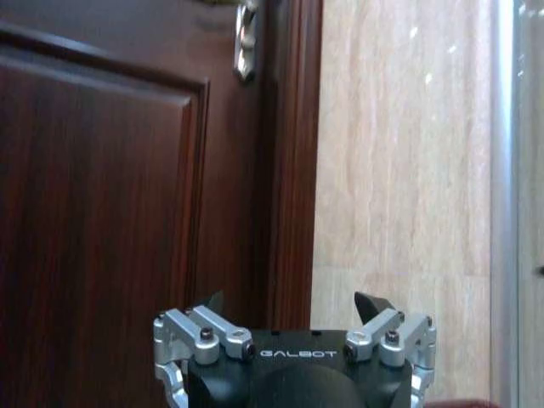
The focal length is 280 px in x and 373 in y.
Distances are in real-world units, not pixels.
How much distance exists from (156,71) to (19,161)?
24.8 cm

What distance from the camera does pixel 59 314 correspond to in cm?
46.3

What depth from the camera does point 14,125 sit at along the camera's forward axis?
45.2cm

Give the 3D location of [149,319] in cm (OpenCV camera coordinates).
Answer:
(-23.7, 15.8, 50.9)

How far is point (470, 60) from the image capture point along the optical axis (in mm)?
687

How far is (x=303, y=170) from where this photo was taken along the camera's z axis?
0.498m

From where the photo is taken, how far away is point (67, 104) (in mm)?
479

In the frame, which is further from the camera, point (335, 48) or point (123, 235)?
point (335, 48)

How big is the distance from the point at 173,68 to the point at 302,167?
0.956ft

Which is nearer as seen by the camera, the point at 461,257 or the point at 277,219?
the point at 277,219

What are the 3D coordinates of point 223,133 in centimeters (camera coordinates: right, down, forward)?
(-11.1, -10.9, 56.8)

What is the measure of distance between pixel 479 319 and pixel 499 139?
33.0 cm

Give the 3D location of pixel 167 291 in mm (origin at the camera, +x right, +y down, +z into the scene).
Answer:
(-207, 123, 521)

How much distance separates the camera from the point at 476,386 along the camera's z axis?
0.627 m

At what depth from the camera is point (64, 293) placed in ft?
1.530

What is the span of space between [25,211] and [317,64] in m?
0.534

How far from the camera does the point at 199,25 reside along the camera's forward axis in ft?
1.846

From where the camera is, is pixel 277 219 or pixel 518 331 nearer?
pixel 277 219

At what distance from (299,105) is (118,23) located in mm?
354

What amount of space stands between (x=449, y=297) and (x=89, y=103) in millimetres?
782

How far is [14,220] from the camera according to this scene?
1.468 ft
